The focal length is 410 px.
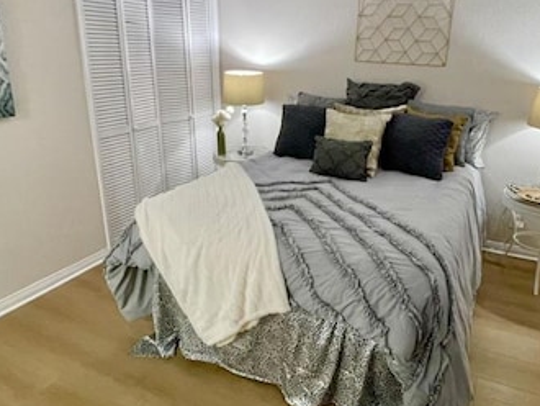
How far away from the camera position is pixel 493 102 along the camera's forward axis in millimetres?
2822

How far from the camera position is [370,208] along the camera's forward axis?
2066 millimetres

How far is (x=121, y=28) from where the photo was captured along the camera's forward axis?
115 inches

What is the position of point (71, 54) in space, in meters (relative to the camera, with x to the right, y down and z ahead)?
(-1.23, -0.95, 2.67)

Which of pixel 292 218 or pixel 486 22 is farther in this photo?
pixel 486 22

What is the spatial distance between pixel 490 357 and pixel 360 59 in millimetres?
2315

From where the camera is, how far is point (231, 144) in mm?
4126

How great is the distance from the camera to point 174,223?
195 cm

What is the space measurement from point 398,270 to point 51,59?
7.77 feet

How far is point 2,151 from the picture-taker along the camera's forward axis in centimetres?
245

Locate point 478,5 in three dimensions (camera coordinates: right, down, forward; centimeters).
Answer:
(149, -140, 269)

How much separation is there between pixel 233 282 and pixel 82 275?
167cm

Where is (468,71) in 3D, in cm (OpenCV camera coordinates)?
(149, -98, 285)

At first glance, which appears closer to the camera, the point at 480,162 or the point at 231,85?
the point at 480,162

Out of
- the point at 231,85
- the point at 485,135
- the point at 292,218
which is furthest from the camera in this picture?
the point at 231,85

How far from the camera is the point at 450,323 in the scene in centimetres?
154

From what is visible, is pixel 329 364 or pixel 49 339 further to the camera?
pixel 49 339

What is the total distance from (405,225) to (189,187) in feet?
3.77

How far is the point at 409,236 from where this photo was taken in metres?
1.77

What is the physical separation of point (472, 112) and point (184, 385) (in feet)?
8.24

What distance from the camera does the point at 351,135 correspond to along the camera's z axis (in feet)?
8.86

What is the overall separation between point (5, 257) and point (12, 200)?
341 millimetres

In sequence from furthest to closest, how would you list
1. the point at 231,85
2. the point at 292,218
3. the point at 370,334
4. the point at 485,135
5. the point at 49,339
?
the point at 231,85 → the point at 485,135 → the point at 49,339 → the point at 292,218 → the point at 370,334
